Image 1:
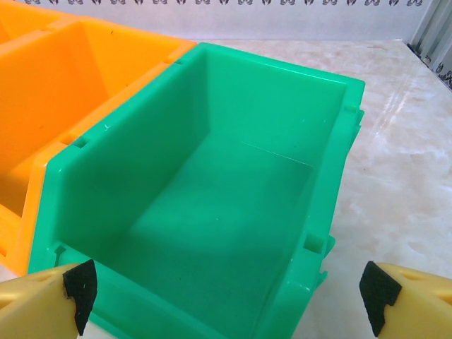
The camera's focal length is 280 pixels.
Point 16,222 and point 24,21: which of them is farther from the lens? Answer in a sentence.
It would be point 24,21.
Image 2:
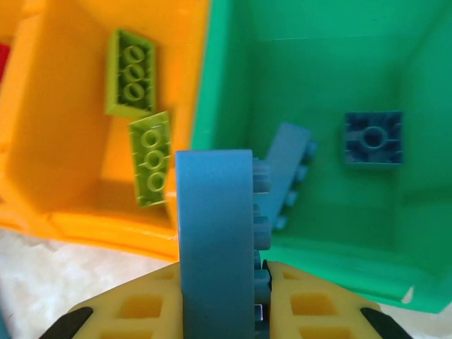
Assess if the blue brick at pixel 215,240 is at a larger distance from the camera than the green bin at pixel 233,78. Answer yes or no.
no
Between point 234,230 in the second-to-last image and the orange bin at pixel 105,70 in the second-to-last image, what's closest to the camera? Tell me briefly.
Closer: point 234,230 in the second-to-last image
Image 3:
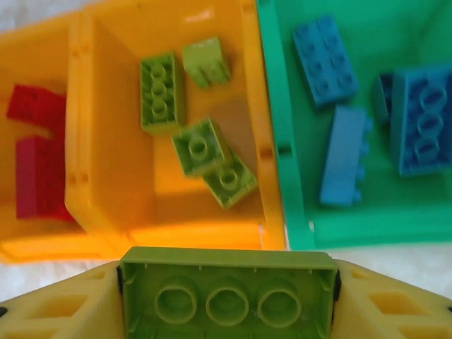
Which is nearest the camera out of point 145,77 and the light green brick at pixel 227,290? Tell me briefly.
Should be the light green brick at pixel 227,290.
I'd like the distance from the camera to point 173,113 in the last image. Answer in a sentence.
The camera is 0.228 metres from point 173,113 in the last image.
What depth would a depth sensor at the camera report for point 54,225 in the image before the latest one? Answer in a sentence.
The depth is 0.184 metres.
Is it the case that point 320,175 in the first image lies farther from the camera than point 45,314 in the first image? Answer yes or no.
yes
